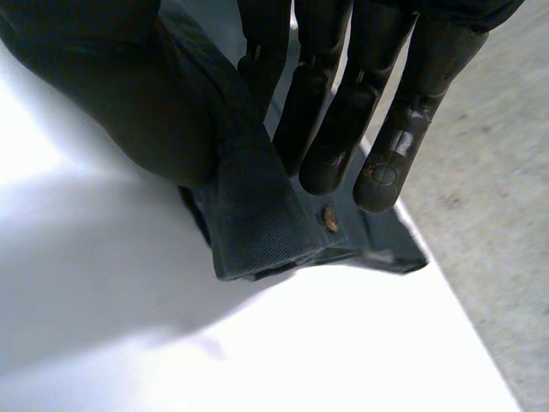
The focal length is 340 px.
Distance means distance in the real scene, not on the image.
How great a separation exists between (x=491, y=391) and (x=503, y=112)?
0.398m

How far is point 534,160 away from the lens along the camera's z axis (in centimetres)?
48.9

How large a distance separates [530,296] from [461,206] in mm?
161

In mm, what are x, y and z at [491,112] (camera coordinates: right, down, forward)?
(340, -140, 518)

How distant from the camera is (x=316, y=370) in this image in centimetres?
21.4

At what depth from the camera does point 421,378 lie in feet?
1.026

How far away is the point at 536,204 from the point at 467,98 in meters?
0.192

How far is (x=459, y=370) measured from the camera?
396 mm

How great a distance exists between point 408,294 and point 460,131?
30.6 cm

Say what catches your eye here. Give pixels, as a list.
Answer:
- garment (250, 215)
- small brass button (330, 221)

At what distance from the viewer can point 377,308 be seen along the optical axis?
12.49 inches

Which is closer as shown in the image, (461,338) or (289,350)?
(289,350)

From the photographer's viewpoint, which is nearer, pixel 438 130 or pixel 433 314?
pixel 433 314

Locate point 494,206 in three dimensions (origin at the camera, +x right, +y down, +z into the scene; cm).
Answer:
(34.6, 0.5, 52.0)

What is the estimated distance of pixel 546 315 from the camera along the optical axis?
488mm

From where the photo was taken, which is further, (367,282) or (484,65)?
(484,65)

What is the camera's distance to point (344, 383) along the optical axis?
0.748ft

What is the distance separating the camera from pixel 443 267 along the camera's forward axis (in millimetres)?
566
